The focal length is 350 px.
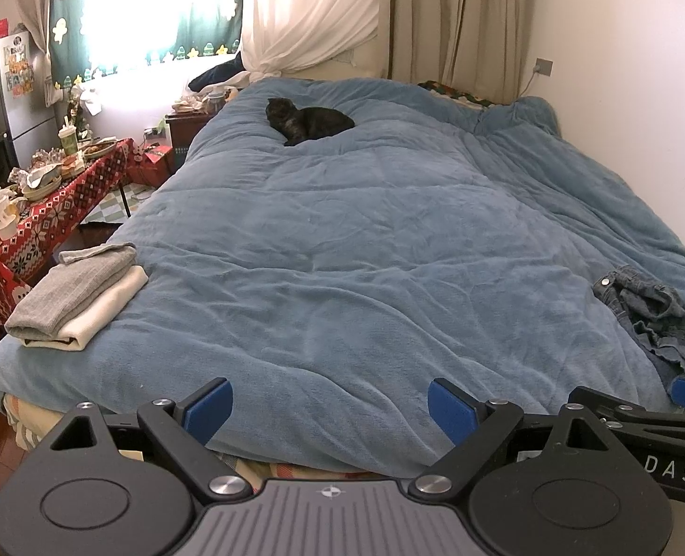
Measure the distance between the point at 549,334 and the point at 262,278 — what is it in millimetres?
463

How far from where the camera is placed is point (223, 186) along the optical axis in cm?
86.5

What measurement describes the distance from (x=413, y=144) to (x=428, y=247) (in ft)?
2.019

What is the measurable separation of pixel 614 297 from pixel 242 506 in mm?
747

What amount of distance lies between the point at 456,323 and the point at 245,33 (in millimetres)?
2125

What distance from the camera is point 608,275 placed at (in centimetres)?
59.2

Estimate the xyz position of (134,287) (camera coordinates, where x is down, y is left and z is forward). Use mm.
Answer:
(11, 340, 495)

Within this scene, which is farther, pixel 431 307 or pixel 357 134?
pixel 357 134

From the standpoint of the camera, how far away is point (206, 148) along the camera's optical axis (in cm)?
121.9

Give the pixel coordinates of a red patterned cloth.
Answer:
[36,218]

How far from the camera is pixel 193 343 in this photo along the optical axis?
0.430 metres

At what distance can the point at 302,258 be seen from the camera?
613 mm

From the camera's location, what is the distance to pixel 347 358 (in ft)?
1.438

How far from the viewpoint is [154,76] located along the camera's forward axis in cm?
197.5

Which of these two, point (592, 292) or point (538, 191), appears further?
point (538, 191)

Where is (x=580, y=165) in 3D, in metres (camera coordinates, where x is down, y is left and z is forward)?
(-0.431, -0.880, 1.017)

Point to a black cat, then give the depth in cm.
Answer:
(309, 122), 130.8 cm

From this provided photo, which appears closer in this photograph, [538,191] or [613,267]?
[613,267]

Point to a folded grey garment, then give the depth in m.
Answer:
(74, 289), 0.408 m

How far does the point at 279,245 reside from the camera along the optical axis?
649mm
